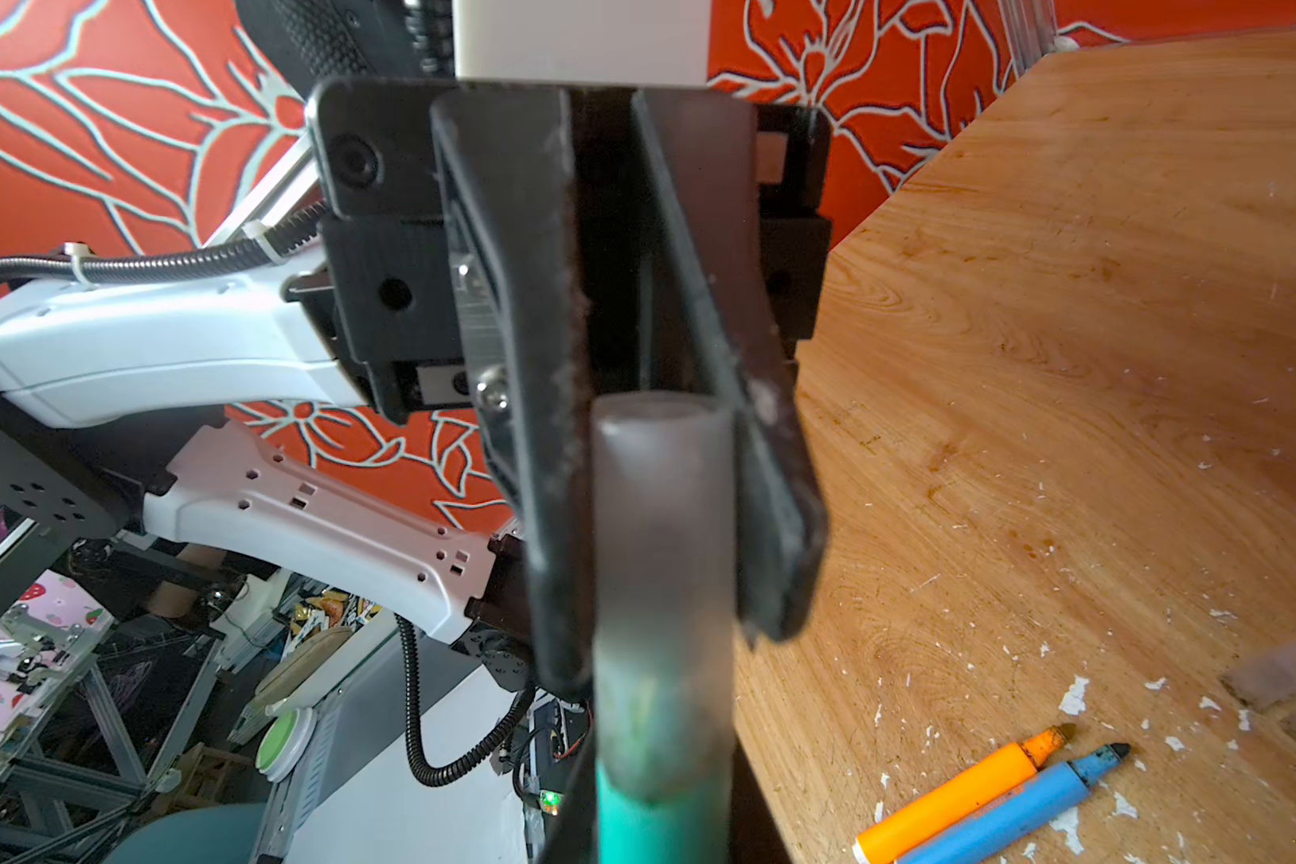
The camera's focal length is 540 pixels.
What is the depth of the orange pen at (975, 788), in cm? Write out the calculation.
True size ≈ 11.7 cm
Opposite edges: (860, 859), (1065, 734)
Size in pixels = √((1065 - 860)² + (859 - 734)²) = 240 px
Distance from the camera = focal length × true size / size in pixels = 540 × 11.7 / 240 = 26.3 cm
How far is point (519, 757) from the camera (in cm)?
47.0
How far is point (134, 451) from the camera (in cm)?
29.3
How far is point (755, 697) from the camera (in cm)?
37.5
